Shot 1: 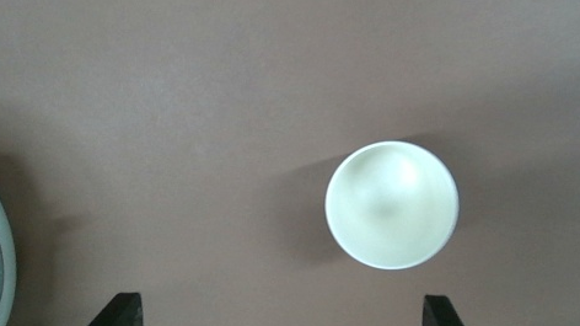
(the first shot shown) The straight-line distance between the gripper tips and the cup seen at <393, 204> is 20.5 centimeters.
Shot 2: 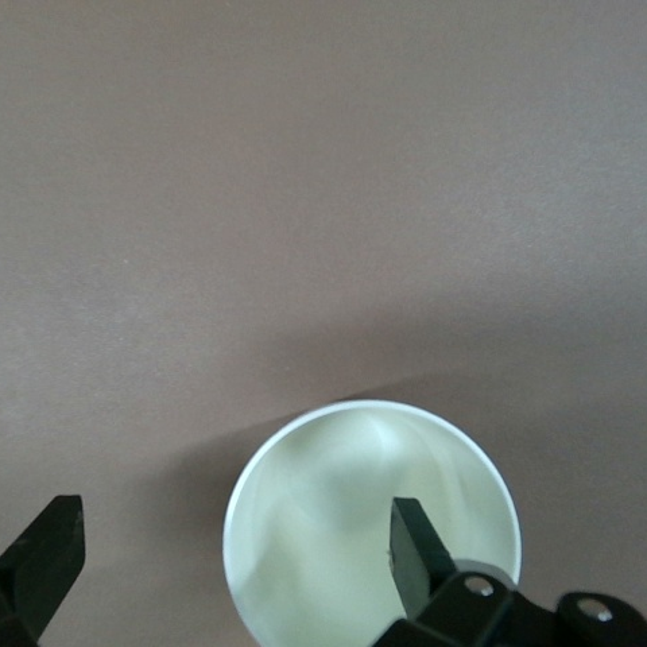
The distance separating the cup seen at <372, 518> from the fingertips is 7.1 centimeters.
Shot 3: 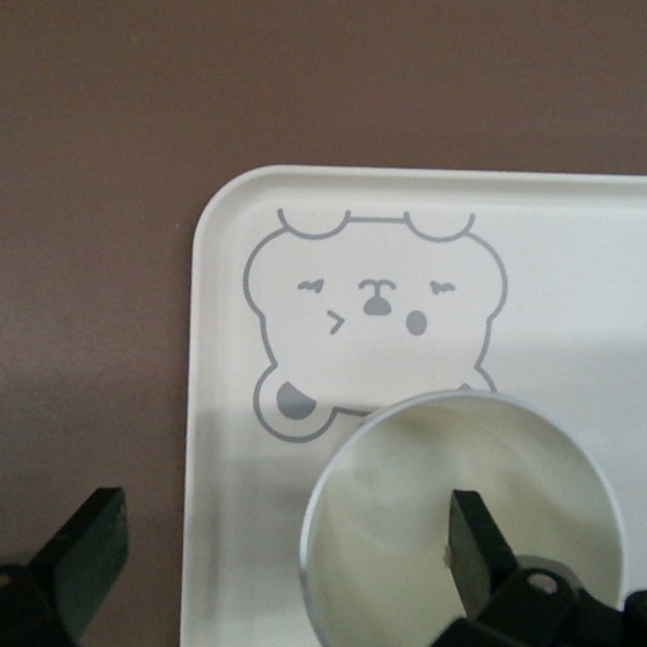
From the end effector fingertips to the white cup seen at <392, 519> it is 5.9 centimeters.
